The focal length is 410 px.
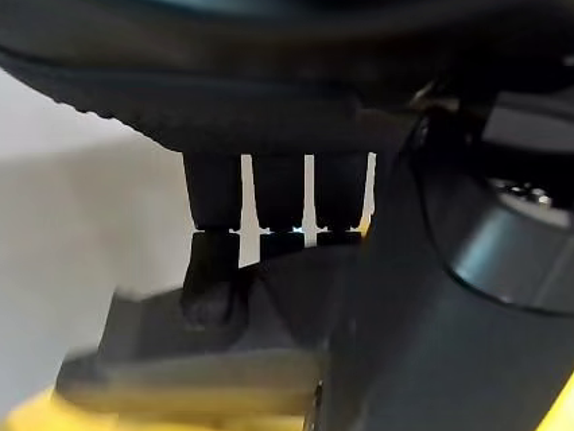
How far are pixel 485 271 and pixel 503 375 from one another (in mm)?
20

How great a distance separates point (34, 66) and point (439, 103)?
0.206ft

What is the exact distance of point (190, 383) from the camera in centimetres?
11.2

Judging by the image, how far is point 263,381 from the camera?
3.96 inches

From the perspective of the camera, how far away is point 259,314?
106 millimetres

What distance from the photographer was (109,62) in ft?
0.204

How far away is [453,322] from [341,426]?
0.036 meters

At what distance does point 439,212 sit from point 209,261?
7.9 cm

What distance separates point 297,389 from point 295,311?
0.064 ft

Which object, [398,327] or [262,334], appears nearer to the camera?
[398,327]

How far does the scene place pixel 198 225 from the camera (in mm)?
133

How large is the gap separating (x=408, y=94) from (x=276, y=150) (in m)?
0.039

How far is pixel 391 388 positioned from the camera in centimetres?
6.7

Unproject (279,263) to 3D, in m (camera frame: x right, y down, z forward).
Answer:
(-0.002, 0.013, 0.109)

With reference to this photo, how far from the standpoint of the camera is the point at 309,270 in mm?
101

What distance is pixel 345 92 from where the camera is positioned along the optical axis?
0.208 feet

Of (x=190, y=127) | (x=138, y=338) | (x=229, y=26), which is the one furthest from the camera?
(x=138, y=338)

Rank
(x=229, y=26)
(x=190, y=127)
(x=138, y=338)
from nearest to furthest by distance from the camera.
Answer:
(x=229, y=26) → (x=190, y=127) → (x=138, y=338)

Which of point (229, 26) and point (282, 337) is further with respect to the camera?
point (282, 337)

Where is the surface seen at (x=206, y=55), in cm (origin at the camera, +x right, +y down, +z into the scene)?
(-1.1, -2.2, 5.9)

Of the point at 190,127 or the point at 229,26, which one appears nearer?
the point at 229,26

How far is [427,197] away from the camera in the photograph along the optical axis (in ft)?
0.202

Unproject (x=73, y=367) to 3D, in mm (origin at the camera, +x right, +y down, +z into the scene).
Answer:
(-72, 51, 138)
